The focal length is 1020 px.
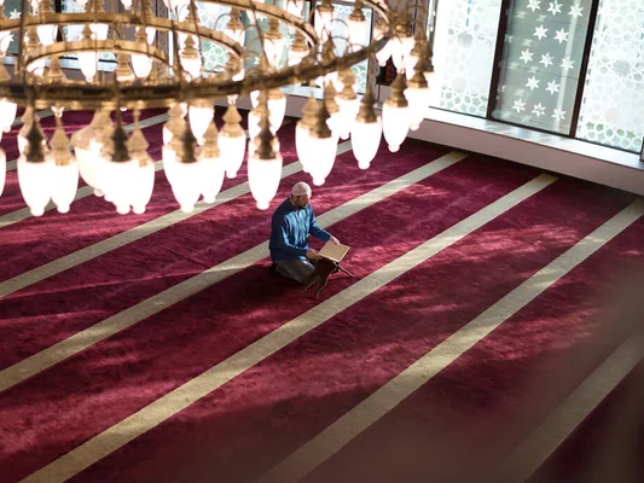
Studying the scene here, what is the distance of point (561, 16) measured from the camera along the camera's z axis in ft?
29.2

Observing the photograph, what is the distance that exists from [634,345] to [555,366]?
0.61 metres

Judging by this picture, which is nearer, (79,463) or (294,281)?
(79,463)

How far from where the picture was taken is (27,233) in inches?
291

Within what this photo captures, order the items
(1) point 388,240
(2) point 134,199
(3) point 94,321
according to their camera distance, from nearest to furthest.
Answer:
1. (2) point 134,199
2. (3) point 94,321
3. (1) point 388,240

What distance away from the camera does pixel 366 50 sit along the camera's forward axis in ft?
10.4

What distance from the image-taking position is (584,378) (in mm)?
6004

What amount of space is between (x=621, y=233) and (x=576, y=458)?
3062mm

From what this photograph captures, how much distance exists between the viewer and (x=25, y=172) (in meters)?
2.77

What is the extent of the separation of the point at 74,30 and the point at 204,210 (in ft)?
11.5

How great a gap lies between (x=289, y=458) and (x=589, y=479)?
1509 millimetres

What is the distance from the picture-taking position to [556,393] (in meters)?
5.86

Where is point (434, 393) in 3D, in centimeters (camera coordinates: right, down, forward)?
(63, 85, 577)

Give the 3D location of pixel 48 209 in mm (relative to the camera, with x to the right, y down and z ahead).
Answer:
(-2104, -247, 7865)

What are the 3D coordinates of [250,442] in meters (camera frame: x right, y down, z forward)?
(-0.37, 1.04, 5.28)

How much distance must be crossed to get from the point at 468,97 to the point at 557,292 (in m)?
3.16

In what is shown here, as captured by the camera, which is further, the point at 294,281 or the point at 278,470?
the point at 294,281

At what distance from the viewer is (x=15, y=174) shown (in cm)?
858

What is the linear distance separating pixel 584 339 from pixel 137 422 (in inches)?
111

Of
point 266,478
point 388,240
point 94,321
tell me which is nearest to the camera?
point 266,478

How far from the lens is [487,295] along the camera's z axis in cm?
687

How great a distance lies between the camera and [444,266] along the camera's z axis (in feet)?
23.7

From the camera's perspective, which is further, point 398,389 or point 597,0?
point 597,0
